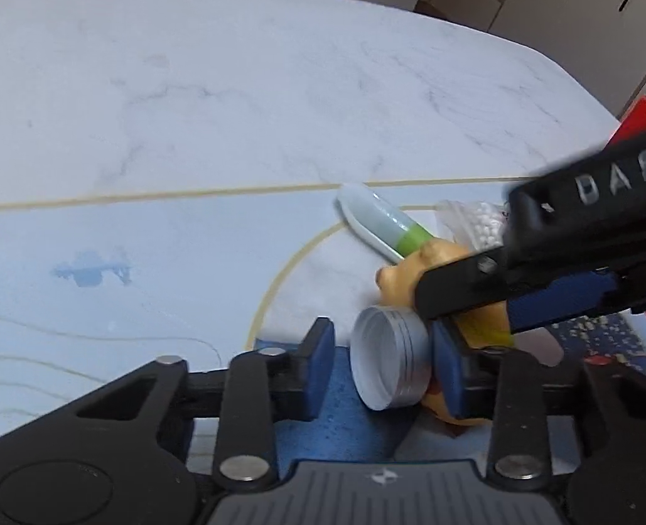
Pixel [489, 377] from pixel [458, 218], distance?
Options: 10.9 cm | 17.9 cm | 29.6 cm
17.9 cm
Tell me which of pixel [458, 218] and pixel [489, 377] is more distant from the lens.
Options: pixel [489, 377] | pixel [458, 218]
pixel [458, 218]
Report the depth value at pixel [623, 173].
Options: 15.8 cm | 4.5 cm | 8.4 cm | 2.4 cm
8.4 cm
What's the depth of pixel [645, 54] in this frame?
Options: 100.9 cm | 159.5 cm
159.5 cm
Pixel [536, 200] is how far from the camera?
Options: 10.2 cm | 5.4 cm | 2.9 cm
10.2 cm
